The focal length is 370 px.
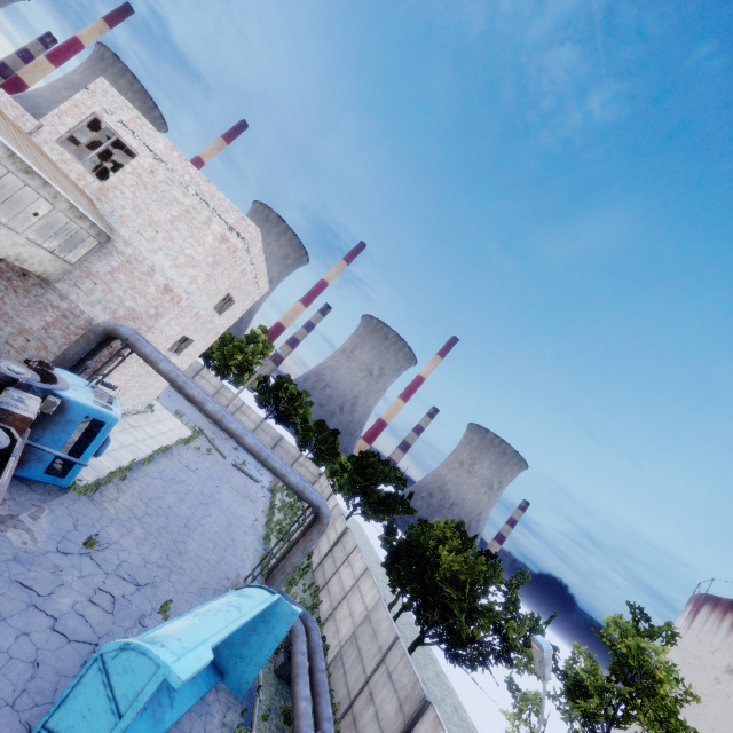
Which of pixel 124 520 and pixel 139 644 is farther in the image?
pixel 124 520

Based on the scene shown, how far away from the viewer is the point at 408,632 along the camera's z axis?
2998 centimetres

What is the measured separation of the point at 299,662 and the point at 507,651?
8.62 metres

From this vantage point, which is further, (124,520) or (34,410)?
(124,520)

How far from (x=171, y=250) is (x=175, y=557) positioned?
13.2 m

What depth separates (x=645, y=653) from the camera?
46.9 ft

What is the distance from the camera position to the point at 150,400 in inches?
998

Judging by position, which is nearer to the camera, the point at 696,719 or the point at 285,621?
the point at 285,621

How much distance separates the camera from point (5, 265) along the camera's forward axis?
15406mm

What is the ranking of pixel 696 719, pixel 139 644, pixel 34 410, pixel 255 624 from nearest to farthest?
pixel 139 644, pixel 34 410, pixel 255 624, pixel 696 719

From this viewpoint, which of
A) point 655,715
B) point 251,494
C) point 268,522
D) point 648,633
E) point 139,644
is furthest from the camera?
point 251,494

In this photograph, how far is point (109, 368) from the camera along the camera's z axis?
52.8 feet

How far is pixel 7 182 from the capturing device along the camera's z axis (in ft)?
48.4

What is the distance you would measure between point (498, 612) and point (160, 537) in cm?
1486

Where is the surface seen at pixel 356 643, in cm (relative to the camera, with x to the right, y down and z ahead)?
(-42, 1191, 1578)

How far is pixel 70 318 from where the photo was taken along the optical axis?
1580 centimetres

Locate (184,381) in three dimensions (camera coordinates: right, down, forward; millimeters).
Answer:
(-7259, 618, 14656)

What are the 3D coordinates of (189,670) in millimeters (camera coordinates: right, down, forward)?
(-3208, 5513, 6645)

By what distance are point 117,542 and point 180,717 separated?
6.06 metres

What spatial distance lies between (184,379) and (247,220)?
27.2 feet

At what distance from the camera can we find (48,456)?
1157 centimetres

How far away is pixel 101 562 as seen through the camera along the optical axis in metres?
11.4

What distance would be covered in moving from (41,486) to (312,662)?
37.2ft
